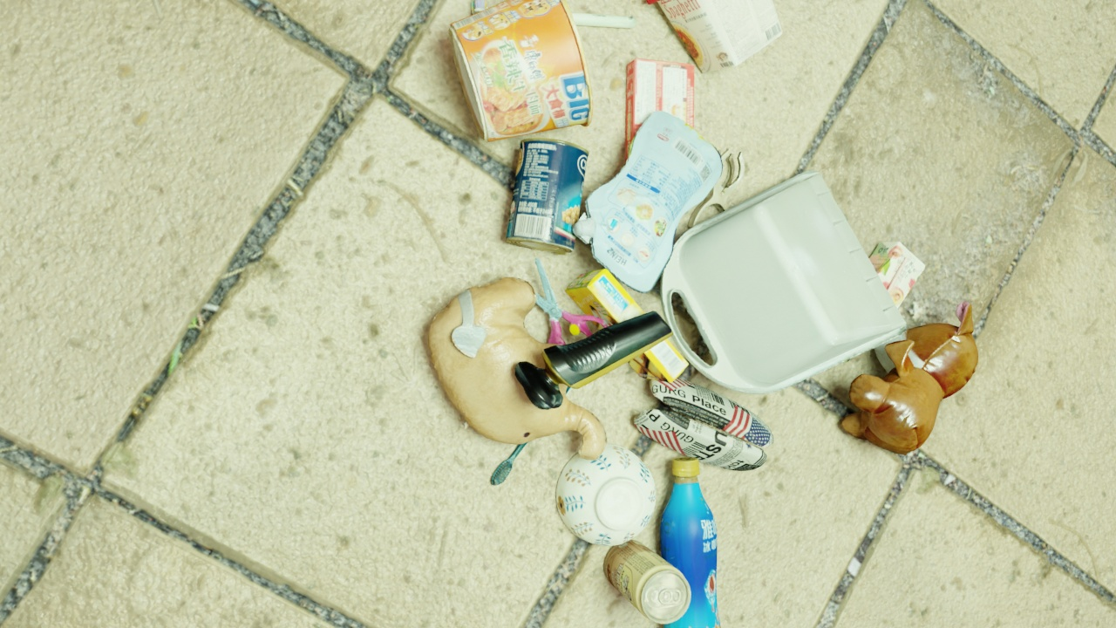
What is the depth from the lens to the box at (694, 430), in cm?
92.0
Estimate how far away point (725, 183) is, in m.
0.917
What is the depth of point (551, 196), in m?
0.820
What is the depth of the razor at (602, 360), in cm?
80.3
